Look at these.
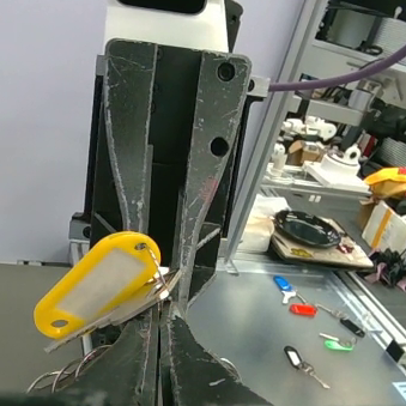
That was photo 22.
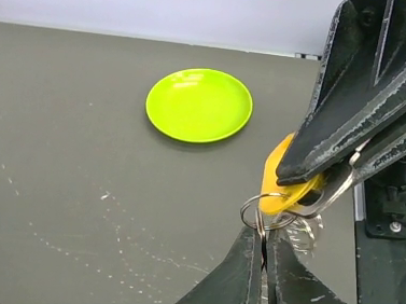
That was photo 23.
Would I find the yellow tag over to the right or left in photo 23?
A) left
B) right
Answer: B
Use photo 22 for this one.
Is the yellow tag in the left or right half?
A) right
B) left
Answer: B
